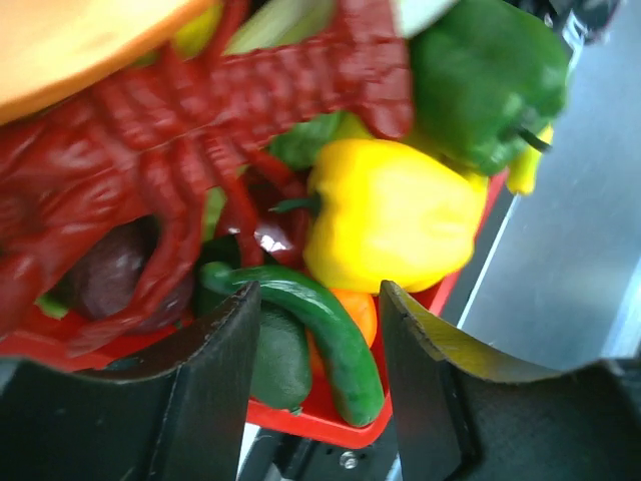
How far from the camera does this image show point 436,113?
20.3 cm

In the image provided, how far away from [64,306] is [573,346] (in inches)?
23.21

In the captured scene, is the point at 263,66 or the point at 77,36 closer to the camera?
the point at 77,36

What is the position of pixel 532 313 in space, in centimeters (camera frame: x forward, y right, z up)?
(46.4, 24.9, -8.3)

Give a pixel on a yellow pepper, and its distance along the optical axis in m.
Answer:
[391, 210], 0.170 m

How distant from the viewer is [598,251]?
52.3 cm

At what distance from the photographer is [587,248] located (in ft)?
1.662

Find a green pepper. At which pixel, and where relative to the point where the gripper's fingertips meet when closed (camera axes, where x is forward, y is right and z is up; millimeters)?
(481, 81), offset (41, 79, 97)

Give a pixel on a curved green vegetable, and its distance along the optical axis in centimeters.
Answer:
(346, 346), 20.7 centimeters

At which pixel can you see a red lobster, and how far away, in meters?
(150, 129), 0.143 meters

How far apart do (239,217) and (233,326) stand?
0.083 metres

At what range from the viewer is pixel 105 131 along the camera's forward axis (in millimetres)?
137

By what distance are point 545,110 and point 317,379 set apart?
198mm

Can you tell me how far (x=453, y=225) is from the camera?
189mm

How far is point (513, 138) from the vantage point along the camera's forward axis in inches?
8.31

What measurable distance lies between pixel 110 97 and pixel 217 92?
1.52 inches

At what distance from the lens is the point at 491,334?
430mm

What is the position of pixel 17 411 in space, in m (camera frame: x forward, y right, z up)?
(0.036, -0.028, -0.016)

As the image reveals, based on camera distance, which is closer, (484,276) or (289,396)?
(289,396)

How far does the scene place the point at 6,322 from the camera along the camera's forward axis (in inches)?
5.20

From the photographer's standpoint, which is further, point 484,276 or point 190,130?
point 484,276
